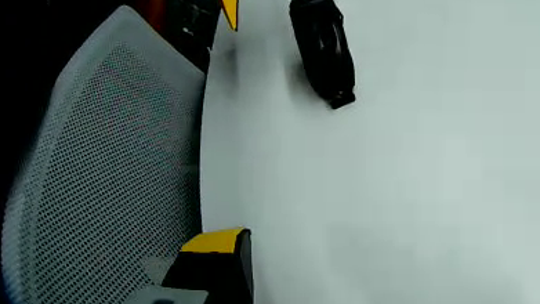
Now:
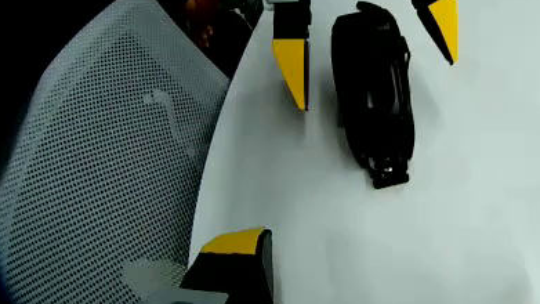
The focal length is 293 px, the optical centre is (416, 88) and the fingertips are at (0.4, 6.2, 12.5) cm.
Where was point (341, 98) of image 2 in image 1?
[302, 52]
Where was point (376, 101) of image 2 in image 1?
[325, 42]
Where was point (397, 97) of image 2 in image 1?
[338, 42]
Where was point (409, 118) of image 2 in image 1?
[351, 54]
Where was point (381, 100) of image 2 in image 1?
[332, 43]
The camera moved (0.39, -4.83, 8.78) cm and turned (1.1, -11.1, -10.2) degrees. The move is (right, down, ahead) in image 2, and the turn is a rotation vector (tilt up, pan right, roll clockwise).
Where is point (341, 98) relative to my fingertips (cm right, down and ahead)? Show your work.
Match in image 1: (302, 52)
Lens distortion: too large to triangulate
Estimated depth ~ 18.3 cm
Right of the camera = (x - centre x) * depth / focal length = (341 - 416) * 18.3 / 293 = -4.7 cm
Down from the camera = (y - centre y) * depth / focal length = (98 - 88) * 18.3 / 293 = 0.6 cm
From the fingertips = (right, down, depth) - fingertips = (-4.7, 0.6, 18.3) - (0.4, 6.2, 12.5) = (-5.1, -5.6, 5.8) cm
If I closed now, would that point be between the fingertips? no
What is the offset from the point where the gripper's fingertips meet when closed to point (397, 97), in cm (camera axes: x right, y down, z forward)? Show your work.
Match in image 1: (338, 42)
Lens distortion: small
With the camera's turn undone = (338, 42) rotated by (-1.1, 11.1, 10.2) degrees = (405, 41)
Shift in y = 41 - 97 = -56 px
Pixels from centre = 41 - 88 = -47 px
Depth = (focal length * move down - pixels from centre * move ahead) / shift = (293 * (-4.83) - (-47) * 8.78) / (-56) = (-1415.19 - (-412.66)) / (-56) = -1002.53 / (-56) = 17.9 cm
Right of the camera = (x - centre x) * depth / focal length = (397 - 416) * 17.9 / 293 = -1.2 cm
Down from the camera = (y - centre y) * depth / focal length = (97 - 88) * 17.9 / 293 = 0.5 cm
From the fingertips = (right, down, depth) - fingertips = (-1.2, 0.5, 17.9) - (0.4, 6.2, 12.5) = (-1.6, -5.7, 5.4) cm
If I closed now, would that point be between the fingertips? no
